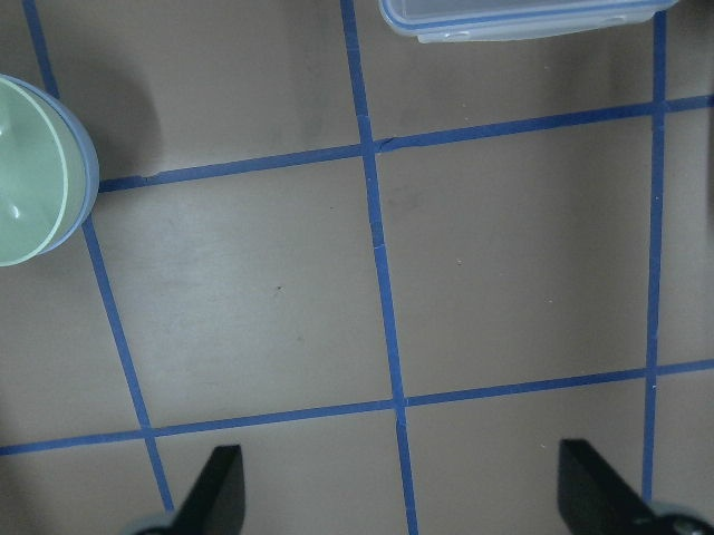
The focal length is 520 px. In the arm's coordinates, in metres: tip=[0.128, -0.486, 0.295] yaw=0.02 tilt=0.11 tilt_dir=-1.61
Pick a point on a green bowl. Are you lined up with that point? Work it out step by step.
Green bowl: pixel (28, 166)
Where the gripper would land: (375, 259)
Error right in the picture ≈ -0.281 m
Error up in the picture ≈ 0.087 m
Picture right, in the arm's axes = (cos(yaw), sin(yaw)) = (cos(0.02), sin(0.02)) = (1.000, 0.020)
Picture up, in the arm's axes = (-sin(yaw), cos(yaw)) = (-0.020, 1.000)
Move = error right × picture right + error up × picture up = -0.281 × (1.000, 0.020) + 0.087 × (-0.020, 1.000) = (-0.283, 0.081) m
Goal = tip + move = (0.128, -0.486) + (-0.283, 0.081) = (-0.155, -0.405) m
Length of the move = √((-0.283)² + 0.081²) = 0.294 m
Lined up (within 0.02 m)? 0.294 ≥ 0.02, so no
